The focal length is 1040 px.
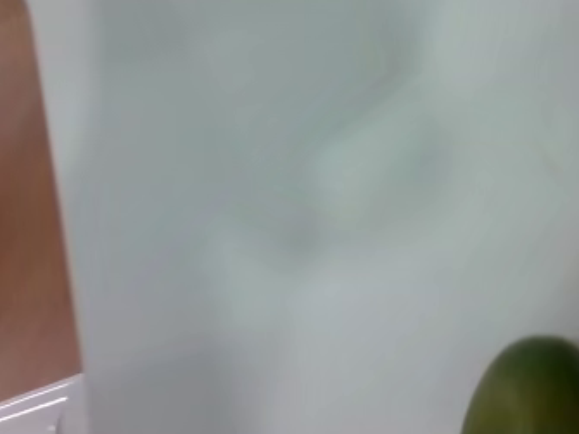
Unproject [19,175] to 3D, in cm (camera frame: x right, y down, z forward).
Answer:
(-31.5, -5.0, 125.3)

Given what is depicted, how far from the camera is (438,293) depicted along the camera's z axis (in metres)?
0.30

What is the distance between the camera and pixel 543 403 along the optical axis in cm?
24.9

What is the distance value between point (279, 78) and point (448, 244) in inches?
3.16

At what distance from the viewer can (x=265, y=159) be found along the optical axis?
334mm

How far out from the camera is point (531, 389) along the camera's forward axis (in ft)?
0.83

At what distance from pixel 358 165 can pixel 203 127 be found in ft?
0.18

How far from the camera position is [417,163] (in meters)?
0.32

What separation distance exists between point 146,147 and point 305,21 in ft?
0.22

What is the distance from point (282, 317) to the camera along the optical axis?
31.9 cm

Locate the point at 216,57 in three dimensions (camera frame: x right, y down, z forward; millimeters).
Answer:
(-24, -53, 349)

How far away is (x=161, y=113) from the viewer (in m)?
0.35

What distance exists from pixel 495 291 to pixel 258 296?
0.07 meters

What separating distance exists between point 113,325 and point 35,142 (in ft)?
3.17

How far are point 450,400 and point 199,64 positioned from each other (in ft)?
0.46

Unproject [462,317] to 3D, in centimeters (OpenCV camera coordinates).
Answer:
(5.0, 2.9, 30.0)

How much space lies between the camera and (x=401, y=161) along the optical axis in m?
0.32

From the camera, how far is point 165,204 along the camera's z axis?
34.1cm
